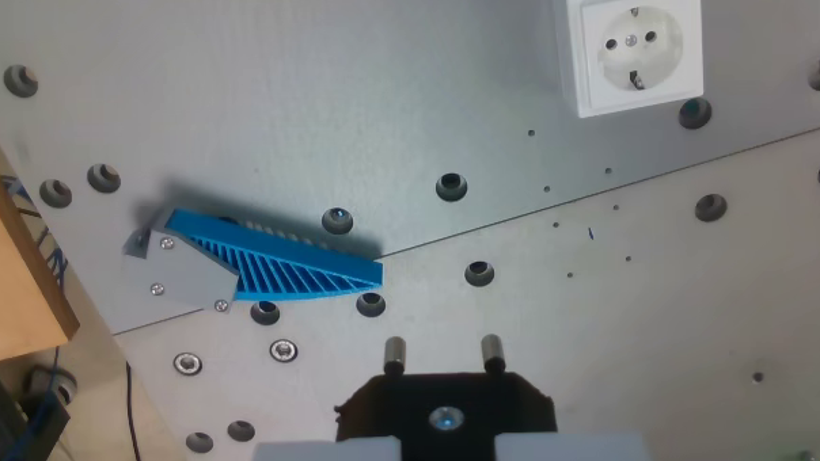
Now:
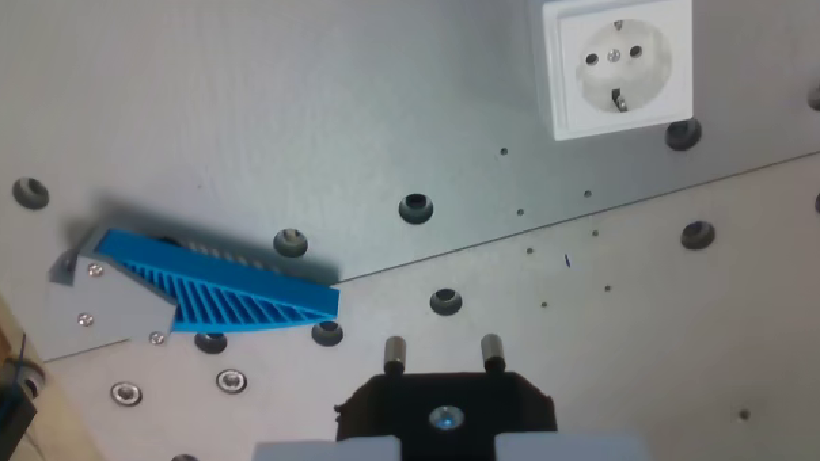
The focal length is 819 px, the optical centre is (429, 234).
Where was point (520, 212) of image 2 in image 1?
[547, 188]
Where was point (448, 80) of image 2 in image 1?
[481, 68]
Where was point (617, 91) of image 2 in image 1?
[634, 72]
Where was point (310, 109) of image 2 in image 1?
[356, 96]
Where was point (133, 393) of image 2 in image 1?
[194, 363]
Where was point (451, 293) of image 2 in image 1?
[484, 266]
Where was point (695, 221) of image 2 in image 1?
[708, 194]
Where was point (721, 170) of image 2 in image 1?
[730, 146]
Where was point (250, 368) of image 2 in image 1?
[300, 338]
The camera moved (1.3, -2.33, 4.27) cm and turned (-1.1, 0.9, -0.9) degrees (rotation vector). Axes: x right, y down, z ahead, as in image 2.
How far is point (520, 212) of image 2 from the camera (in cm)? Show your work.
Same point in image 1: (547, 188)
Lens distortion: small
Without the rotation = (547, 188) rotated by (1.1, -0.9, 0.9) degrees = (535, 174)
Disparity in y = 174 − 212 = -38 px
Pixels from centre = 174 − 234 = -60 px
Depth = (focal length × move down − pixels from centre × move ahead) ÷ disparity = (819 × (-2.33) − (-60) × 4.27) ÷ (-38) = (-1908.27 − (-256.2)) ÷ (-38) = -1652.07 ÷ (-38) = 43.5 cm
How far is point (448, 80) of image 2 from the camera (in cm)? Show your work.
Same point in image 1: (481, 68)
Lens distortion: small
Without the rotation = (481, 68) rotated by (1.1, -0.9, 0.9) degrees = (471, 52)
Disparity in y = 52 − 80 = -28 px
Pixels from centre = 52 − 234 = -182 px
Depth = (focal length × move down − pixels from centre × move ahead) ÷ disparity = (819 × (-2.33) − (-182) × 4.27) ÷ (-28) = (-1908.27 − (-777.14)) ÷ (-28) = -1131.13 ÷ (-28) = 40.4 cm
